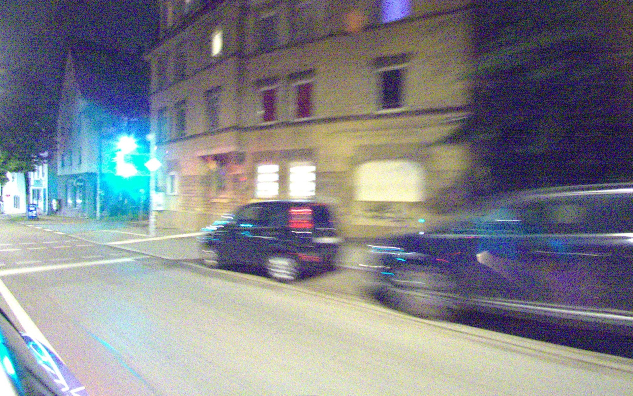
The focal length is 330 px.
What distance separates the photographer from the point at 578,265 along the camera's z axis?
3.28m

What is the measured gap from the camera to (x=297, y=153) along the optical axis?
43.2 feet

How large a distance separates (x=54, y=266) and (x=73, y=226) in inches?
720

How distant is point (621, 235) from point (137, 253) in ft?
35.8

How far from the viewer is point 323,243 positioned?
246 inches

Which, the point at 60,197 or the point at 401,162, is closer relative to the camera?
the point at 401,162

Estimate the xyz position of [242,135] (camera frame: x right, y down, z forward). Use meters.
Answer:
(-3.06, -2.62, 14.47)

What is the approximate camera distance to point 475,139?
8084 mm

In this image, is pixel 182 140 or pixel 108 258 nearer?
pixel 108 258

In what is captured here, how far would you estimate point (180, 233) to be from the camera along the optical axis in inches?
627

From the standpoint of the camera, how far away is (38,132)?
28.2 metres

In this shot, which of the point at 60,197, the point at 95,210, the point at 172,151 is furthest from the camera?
the point at 60,197

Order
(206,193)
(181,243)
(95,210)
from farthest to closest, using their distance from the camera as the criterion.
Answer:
(95,210) → (206,193) → (181,243)

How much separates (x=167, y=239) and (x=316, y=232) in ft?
31.0

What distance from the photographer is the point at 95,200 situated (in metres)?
29.7

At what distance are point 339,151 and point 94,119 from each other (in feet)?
83.9

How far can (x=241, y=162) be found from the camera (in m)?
14.5

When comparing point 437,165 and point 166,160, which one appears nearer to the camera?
point 437,165

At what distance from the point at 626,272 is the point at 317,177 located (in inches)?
401

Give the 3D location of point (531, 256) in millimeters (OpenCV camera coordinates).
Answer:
(2282, 604, 3410)

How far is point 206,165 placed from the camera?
16797 mm

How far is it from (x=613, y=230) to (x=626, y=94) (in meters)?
6.82

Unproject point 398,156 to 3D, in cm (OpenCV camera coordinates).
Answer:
(301, -136, 1138)
